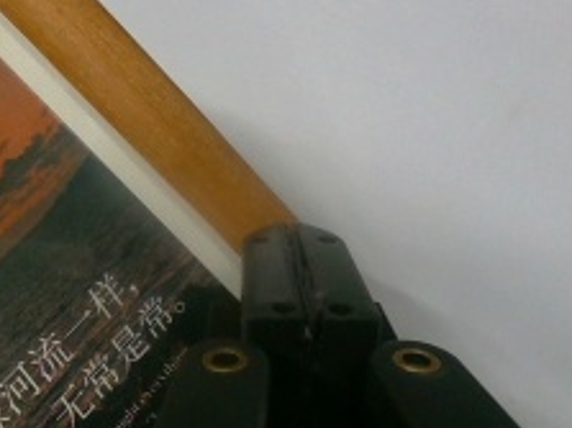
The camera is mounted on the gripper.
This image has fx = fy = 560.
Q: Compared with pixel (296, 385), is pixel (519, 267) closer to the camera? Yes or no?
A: No
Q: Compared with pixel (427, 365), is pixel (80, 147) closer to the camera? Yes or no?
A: No
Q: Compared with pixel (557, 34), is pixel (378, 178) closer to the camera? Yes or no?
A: Yes
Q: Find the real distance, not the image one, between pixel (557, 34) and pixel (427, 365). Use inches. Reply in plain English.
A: Measured in 3D, the distance from pixel (557, 34) to pixel (427, 365) is 6.0 in.
